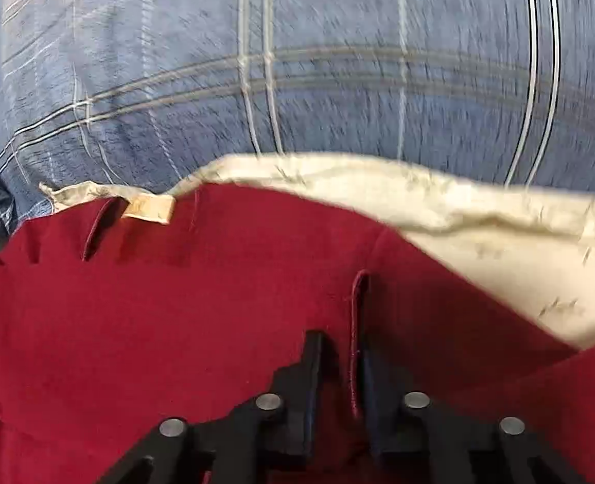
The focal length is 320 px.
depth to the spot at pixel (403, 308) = 12 cm
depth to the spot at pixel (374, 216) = 16 cm
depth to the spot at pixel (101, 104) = 18 cm
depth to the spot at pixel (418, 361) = 10 cm
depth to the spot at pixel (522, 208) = 14 cm
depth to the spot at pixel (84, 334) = 14 cm
